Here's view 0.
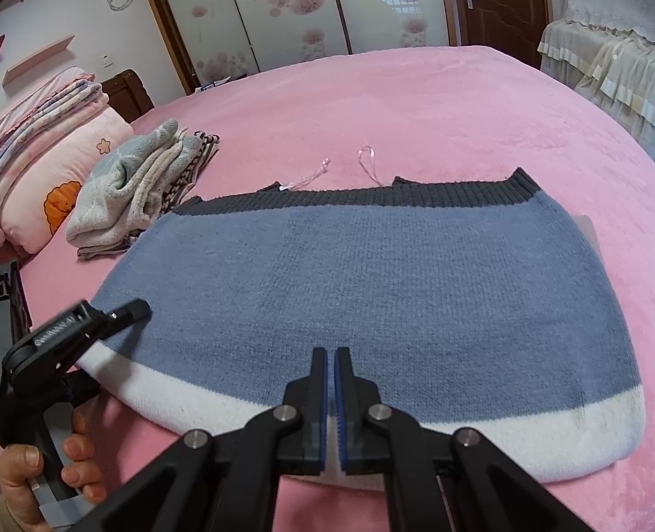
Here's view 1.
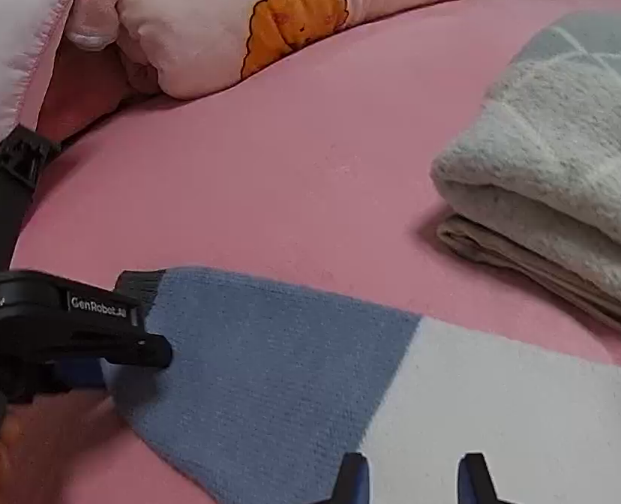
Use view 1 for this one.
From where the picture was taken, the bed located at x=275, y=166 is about 390 millimeters away.
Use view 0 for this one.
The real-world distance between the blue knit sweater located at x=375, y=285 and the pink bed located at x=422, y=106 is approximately 395 millimeters.
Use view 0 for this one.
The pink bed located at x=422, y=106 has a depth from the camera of 417 millimeters.
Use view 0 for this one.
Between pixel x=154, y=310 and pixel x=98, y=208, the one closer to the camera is pixel x=154, y=310.
